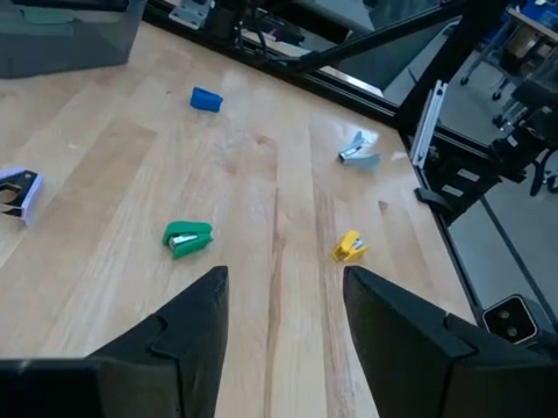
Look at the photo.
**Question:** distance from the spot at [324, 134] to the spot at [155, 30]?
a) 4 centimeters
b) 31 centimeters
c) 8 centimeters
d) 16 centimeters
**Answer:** b) 31 centimeters

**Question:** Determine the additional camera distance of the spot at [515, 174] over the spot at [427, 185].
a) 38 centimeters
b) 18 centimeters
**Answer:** b) 18 centimeters

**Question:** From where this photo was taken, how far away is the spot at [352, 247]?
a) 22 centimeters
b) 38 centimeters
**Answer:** b) 38 centimeters

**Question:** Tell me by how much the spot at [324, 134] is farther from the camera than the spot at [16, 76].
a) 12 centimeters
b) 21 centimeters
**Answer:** b) 21 centimeters

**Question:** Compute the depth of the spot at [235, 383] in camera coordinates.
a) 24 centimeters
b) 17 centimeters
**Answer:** a) 24 centimeters

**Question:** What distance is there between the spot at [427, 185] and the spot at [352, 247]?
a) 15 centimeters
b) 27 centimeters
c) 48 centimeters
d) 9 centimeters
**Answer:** b) 27 centimeters

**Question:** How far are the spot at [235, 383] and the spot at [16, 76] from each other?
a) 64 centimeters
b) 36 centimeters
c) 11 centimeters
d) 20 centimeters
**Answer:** b) 36 centimeters

